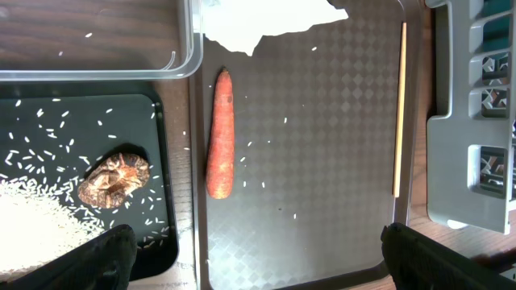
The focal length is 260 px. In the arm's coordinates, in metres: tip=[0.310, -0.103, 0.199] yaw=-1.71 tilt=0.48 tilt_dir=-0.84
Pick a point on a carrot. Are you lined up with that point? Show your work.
Carrot: at (221, 156)
Where the gripper would land: (201, 158)
Error right in the picture ~ 0.019 m
Error up in the picture ~ 0.004 m
Picture right, in the arm's axes = (cos(yaw), sin(yaw)) = (cos(-1.71), sin(-1.71)) = (-0.139, -0.990)
Picture up, in the arm's axes = (-sin(yaw), cos(yaw)) = (0.990, -0.139)
Move = error right * picture right + error up * picture up = 0.019 * (-0.139, -0.990) + 0.004 * (0.990, -0.139) = (0.001, -0.019) m
Goal = tip + move = (0.310, -0.103) + (0.001, -0.019) = (0.311, -0.122) m
Distance to move = sqrt(0.001**2 + (-0.019)**2) = 0.019 m
Lined up (within 0.02 m)? 0.019 < 0.02, so yes
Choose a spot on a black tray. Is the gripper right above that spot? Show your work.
Black tray: at (287, 236)
Where the gripper would land: (201, 158)
Error right in the picture ~ 0.108 m
Error up in the picture ~ -0.105 m
Picture right, in the arm's axes = (cos(yaw), sin(yaw)) = (cos(-1.71), sin(-1.71)) = (-0.139, -0.990)
Picture up, in the arm's axes = (-sin(yaw), cos(yaw)) = (0.990, -0.139)
Move = error right * picture right + error up * picture up = 0.108 * (-0.139, -0.990) + (-0.105) * (0.990, -0.139) = (-0.119, -0.092) m
Goal = tip + move = (0.310, -0.103) + (-0.119, -0.092) = (0.191, -0.195) m
Distance to move = sqrt((-0.119)**2 + (-0.092)**2) = 0.150 m
Lined up (within 0.02 m)? 0.150 >= 0.02, so no
